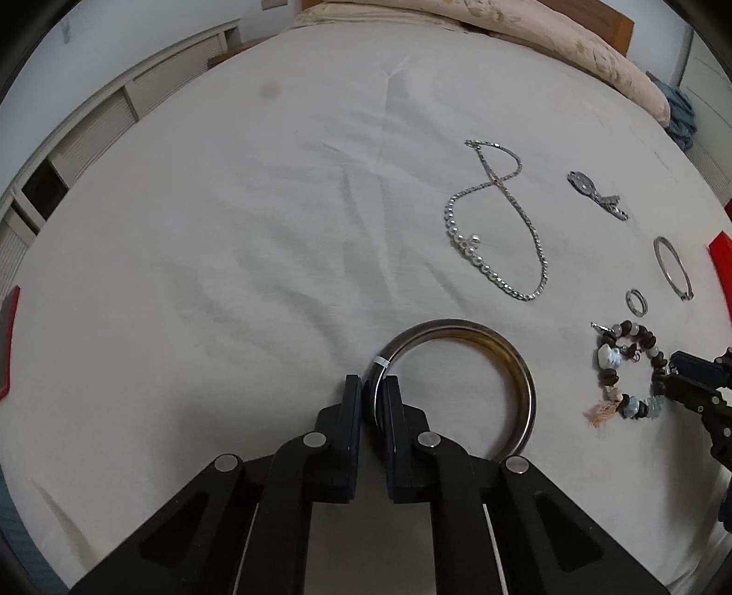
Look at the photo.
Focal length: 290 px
Find the distance between the spot at <499, 206> and the camera. ~0.183 meters
Depth reading at the bed at <225, 226>? ~0.183 meters
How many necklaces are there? There is one necklace.
Which of these two is further from the camera: the spot at <447, 109>, the spot at <302, 392>? the spot at <447, 109>
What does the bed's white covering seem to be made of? It seems to be made of fabric.
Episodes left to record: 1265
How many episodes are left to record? There are 1265 episodes left to record.
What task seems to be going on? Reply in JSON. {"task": "gripping a bangle among jewelry laid out on a bed"}
Distance of the spot at <405, 465> from the lens? ~0.071 meters
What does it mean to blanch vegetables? Boil briefly, then chill in ice water
